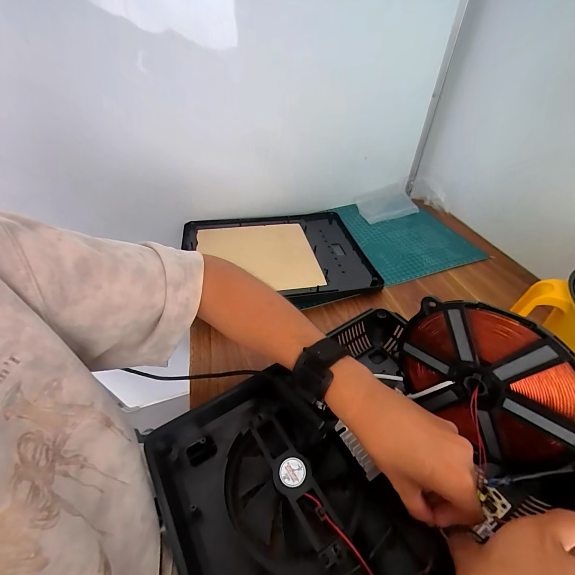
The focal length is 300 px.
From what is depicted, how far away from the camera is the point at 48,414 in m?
0.234

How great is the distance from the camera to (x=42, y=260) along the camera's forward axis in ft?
0.763

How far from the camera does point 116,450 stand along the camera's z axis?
10.98 inches

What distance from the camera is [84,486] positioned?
251 mm

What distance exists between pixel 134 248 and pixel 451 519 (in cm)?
37.6

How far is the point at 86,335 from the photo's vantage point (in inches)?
10.90

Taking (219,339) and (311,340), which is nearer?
(311,340)

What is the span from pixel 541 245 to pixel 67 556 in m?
1.191

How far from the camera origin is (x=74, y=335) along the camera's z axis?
0.892ft

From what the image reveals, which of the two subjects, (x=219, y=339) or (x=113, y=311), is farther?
(x=219, y=339)

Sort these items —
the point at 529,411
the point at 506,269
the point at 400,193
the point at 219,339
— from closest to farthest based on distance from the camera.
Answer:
the point at 529,411 → the point at 219,339 → the point at 506,269 → the point at 400,193

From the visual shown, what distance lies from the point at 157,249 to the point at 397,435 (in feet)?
0.937

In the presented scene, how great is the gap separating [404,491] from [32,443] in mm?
293

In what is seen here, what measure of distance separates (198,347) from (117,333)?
0.188 metres

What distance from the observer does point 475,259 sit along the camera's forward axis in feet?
1.888

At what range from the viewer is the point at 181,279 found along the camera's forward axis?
305 mm

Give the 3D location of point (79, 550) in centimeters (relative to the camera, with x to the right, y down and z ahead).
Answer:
(-14.7, 18.6, 21.3)

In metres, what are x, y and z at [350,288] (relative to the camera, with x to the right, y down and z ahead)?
(0.107, 0.002, 0.513)

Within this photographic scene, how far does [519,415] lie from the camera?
261mm

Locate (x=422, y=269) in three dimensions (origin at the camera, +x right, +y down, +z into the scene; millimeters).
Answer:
(252, -34, 562)

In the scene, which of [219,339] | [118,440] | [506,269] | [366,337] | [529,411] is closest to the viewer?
[529,411]

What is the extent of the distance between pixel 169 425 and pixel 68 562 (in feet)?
0.425

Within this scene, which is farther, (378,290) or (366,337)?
(378,290)
